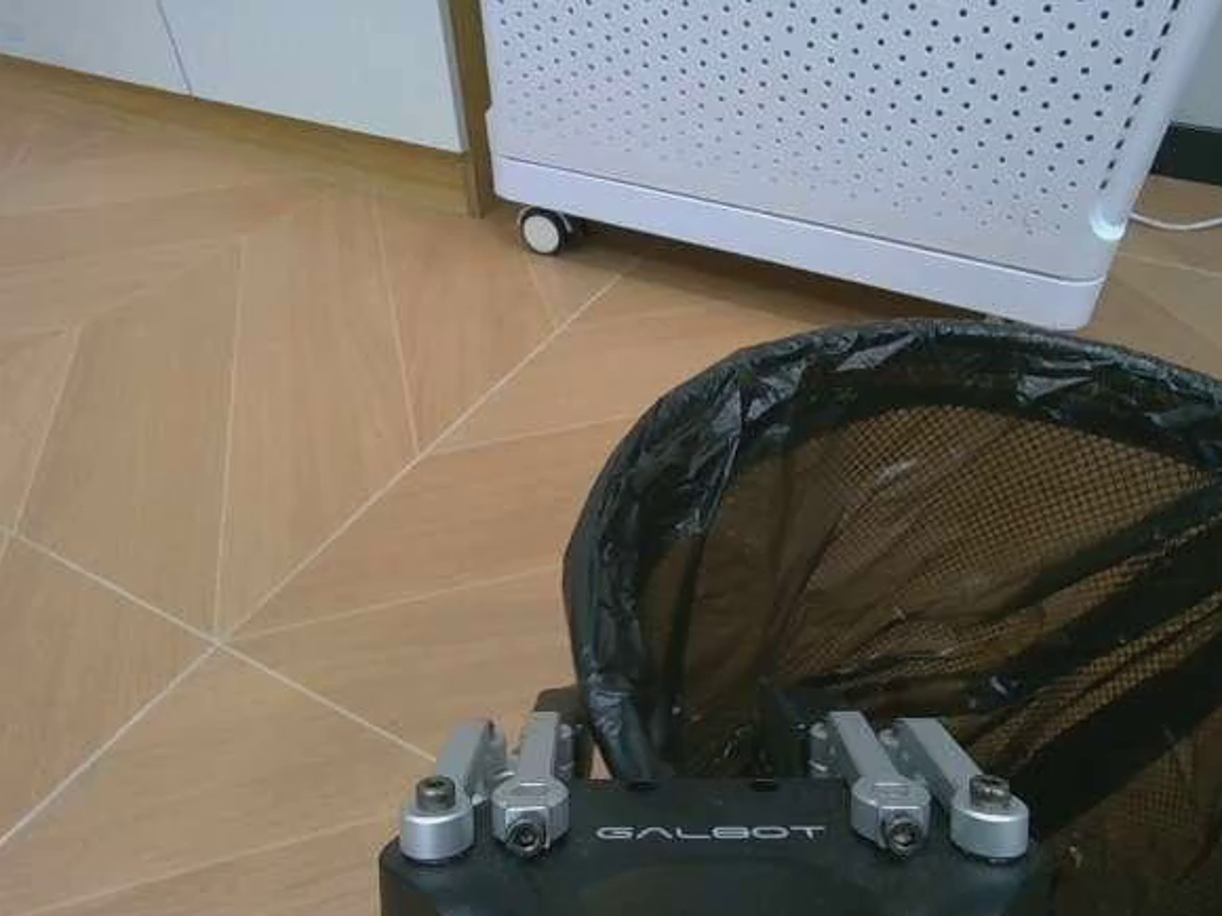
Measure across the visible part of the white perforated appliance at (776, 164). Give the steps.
True size ≈ 55.0 cm
Edge pixels: (494, 164), (1149, 164)
Apparent size = 1149 - 494 = 655 px
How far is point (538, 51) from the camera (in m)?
0.707
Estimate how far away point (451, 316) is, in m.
0.765
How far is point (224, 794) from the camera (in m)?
0.434
